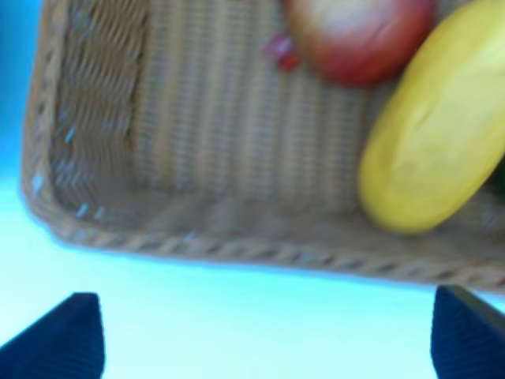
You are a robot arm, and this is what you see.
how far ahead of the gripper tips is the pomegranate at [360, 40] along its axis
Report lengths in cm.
15.2 cm
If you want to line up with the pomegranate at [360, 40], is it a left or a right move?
Right
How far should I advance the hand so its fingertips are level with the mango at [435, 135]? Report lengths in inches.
4.4 in
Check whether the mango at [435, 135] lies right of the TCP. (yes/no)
Yes
